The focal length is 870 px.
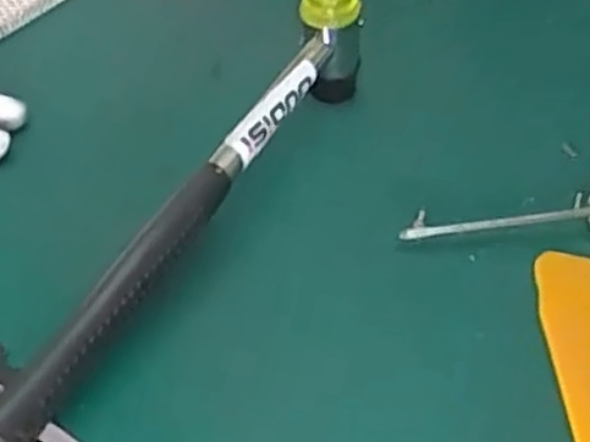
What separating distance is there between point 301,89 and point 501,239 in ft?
0.339

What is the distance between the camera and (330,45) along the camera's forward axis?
1.251ft

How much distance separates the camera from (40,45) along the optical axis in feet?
1.515

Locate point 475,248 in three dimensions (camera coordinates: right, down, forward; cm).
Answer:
(6.8, 1.1, 33.8)

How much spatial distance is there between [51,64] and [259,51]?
0.120 meters

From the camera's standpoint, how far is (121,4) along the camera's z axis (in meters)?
0.488

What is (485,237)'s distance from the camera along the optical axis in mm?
338

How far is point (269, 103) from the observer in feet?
1.143

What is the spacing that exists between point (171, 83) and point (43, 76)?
0.232 ft

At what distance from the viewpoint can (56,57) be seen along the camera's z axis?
1.524 ft

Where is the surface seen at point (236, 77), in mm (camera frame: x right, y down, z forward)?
(-34, -83, 503)

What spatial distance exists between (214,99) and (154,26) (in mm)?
53

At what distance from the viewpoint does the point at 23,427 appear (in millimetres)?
261

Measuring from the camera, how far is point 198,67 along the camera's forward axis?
489 mm

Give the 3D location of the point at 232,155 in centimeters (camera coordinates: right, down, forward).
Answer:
(-2.4, -2.5, 33.5)

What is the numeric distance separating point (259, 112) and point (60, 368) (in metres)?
0.131

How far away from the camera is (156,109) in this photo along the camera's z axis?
0.482 m
